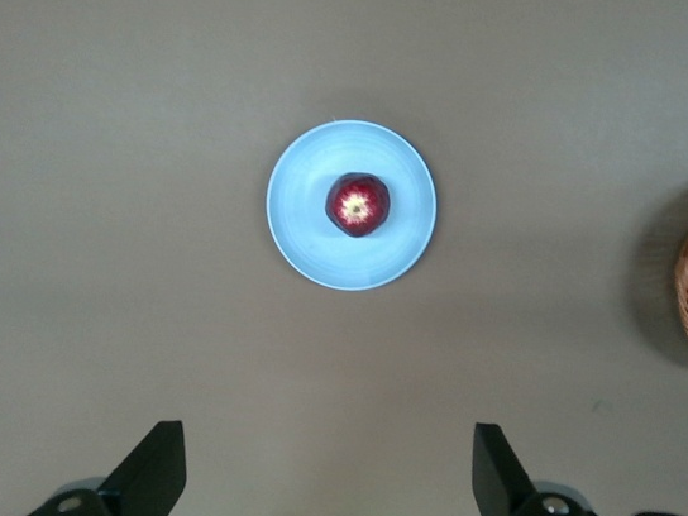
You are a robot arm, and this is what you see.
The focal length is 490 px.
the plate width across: 7.9 in
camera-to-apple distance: 20.3 in
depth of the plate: 23.8 in
